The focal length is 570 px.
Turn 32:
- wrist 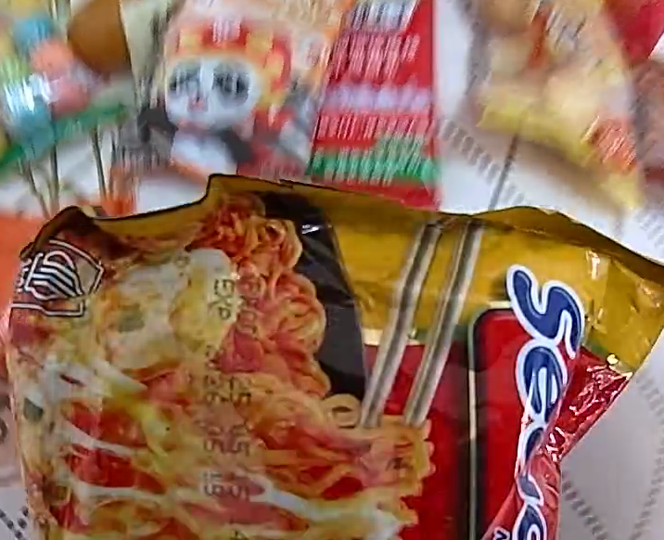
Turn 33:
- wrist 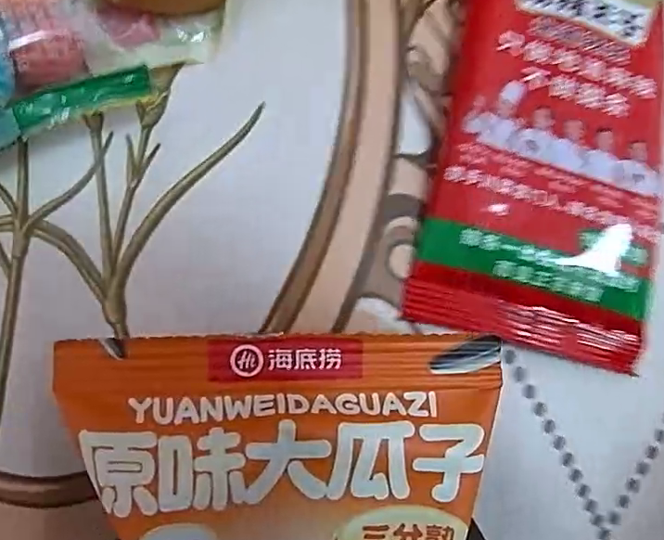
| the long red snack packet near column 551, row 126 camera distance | 4.8 inches |
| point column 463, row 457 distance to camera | 3.5 inches |
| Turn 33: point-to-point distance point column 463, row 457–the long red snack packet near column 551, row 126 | 3.1 inches |
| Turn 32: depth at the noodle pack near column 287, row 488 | 3.0 inches |
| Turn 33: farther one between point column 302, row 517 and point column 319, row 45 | point column 319, row 45 |
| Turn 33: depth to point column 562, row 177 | 4.8 inches |
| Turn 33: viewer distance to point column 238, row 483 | 3.3 inches |
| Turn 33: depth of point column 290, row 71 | 4.7 inches |
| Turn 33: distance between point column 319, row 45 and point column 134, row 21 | 1.6 inches |
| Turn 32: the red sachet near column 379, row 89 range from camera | 8.7 inches |
